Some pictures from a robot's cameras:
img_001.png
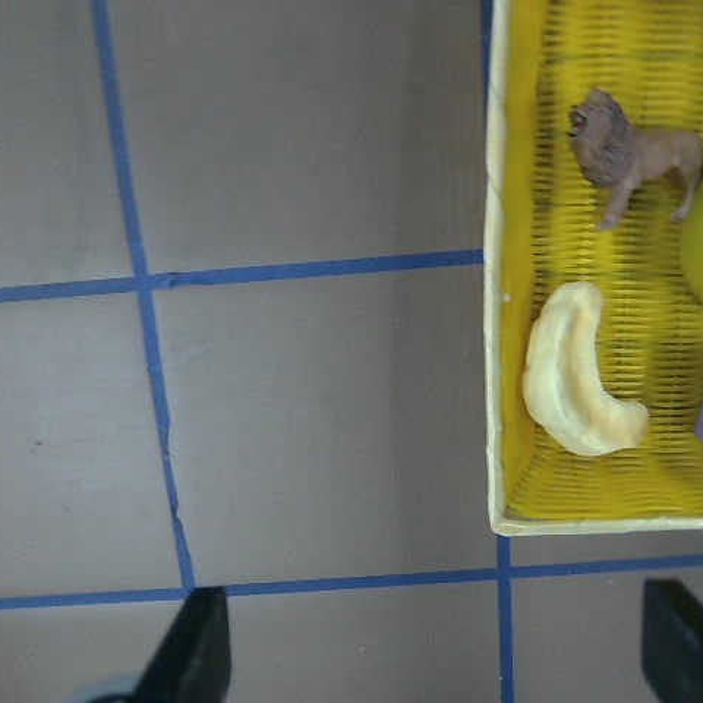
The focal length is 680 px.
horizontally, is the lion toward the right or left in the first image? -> Right
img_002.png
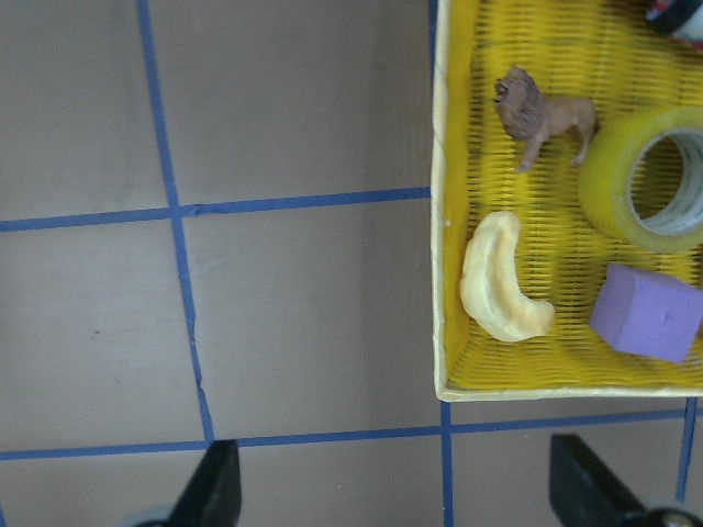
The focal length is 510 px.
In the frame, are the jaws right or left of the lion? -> Left
